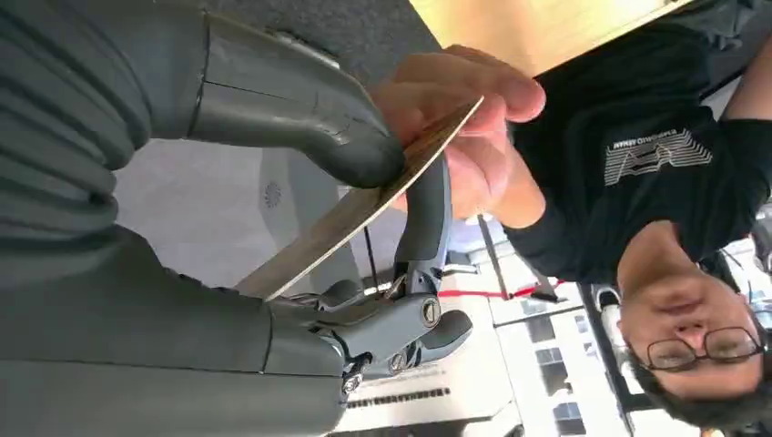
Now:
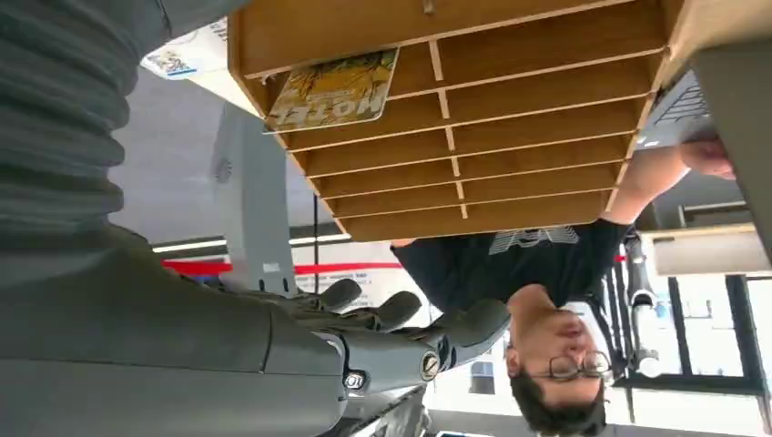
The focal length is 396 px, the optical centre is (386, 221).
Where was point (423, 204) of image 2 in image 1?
out of view
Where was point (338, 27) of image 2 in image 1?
out of view
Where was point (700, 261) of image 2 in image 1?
out of view
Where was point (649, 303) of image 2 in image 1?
out of view
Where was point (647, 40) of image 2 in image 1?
out of view
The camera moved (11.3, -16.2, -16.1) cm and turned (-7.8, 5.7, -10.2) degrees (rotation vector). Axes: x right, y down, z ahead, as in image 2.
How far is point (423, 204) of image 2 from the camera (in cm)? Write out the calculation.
In image 1: out of view, so can't triangulate
Depth by eye ≈ 27.0 cm
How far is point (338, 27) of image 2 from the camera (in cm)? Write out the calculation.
In image 1: out of view, so can't triangulate
Depth by eye ≈ 17.3 cm
